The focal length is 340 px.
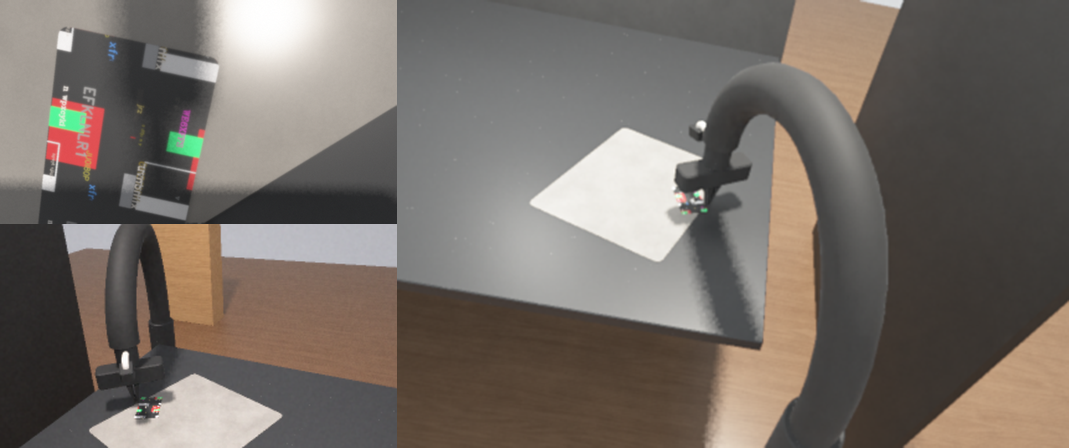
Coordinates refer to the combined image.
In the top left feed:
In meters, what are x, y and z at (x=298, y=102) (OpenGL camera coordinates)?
(0.033, 0.003, -0.115)

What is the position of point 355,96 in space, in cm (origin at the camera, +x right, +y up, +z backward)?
(5.2, 0.5, -11.4)

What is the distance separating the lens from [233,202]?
124mm

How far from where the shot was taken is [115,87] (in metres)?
0.116

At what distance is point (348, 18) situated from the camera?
108 mm

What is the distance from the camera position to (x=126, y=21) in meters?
0.112

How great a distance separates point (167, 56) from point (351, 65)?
6.0cm

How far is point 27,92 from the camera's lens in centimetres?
11.9

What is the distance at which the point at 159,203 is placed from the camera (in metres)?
0.125

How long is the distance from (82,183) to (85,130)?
0.066 feet

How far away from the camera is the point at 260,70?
0.113 m

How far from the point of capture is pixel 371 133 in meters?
0.117
